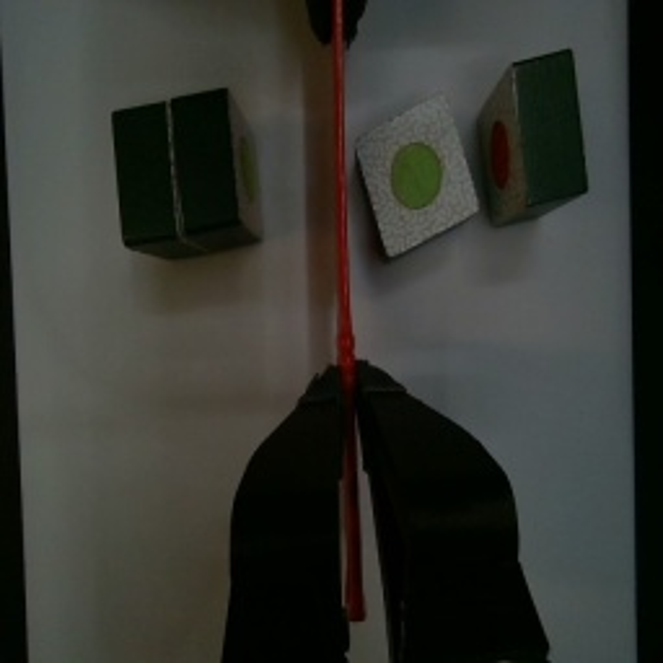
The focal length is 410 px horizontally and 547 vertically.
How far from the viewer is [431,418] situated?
0.09 m

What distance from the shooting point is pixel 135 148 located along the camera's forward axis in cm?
12.1

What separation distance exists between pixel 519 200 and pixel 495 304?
33 mm

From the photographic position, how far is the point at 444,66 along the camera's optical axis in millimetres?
146

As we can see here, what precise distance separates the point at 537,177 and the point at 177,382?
5.31 inches

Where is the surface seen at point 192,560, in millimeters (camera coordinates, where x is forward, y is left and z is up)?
(157, 55, -67)

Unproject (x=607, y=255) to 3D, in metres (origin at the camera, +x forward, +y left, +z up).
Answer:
(0.146, -0.100, 0.021)

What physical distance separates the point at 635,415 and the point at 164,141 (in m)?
0.18

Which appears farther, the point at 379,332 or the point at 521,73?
the point at 379,332

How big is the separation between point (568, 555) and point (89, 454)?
187 mm

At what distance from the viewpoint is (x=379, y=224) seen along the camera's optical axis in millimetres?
130

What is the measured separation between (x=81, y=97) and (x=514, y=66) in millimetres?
153

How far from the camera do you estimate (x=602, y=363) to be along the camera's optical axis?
14.8 cm

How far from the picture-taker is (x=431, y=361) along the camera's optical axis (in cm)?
15.1

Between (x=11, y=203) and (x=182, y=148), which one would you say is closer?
(x=182, y=148)

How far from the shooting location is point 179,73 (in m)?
0.15

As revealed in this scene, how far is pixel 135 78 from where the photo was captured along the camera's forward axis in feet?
0.50

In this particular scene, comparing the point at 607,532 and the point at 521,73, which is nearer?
the point at 521,73

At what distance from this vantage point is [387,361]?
0.497 ft

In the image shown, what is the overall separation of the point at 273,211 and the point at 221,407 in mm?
59

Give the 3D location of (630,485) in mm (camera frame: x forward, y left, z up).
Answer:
(149, -110, -43)
